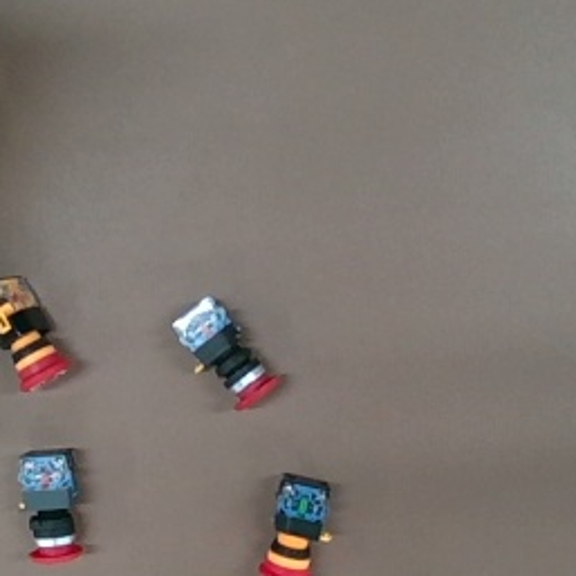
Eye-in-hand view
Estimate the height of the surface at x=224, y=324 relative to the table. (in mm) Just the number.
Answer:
22
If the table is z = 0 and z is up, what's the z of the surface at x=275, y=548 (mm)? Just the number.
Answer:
22
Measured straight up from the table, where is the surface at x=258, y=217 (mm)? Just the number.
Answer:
0
